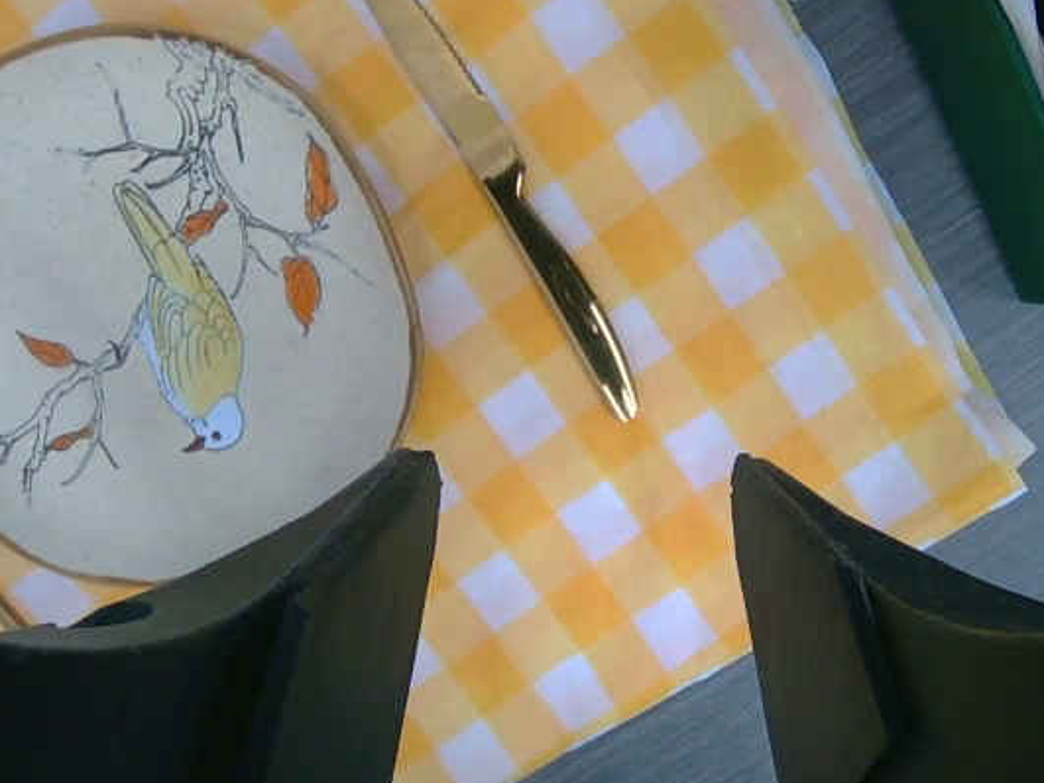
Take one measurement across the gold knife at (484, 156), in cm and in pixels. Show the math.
Physical size ≈ 1.8 cm
Opposite edges: (469, 166), (511, 140)
Size in the image = √((511 − 469)² + (166 − 140)²) = 49 px
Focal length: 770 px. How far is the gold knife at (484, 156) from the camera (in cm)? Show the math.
Distance = focal length × physical size ÷ size in the image = 770 × 1.8 ÷ 49 = 28.3 cm
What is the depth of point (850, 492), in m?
0.30
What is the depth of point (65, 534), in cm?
29.3
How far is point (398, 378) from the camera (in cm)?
28.0
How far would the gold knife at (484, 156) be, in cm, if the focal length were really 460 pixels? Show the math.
Distance = focal length × physical size ÷ size in the image = 460 × 1.8 ÷ 49 = 16.9 cm
